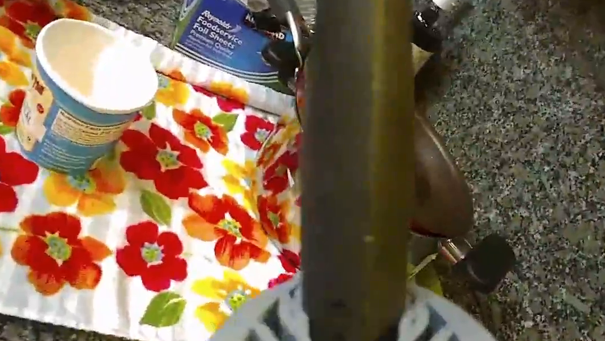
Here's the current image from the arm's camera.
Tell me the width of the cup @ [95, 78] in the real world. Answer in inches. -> 3.0
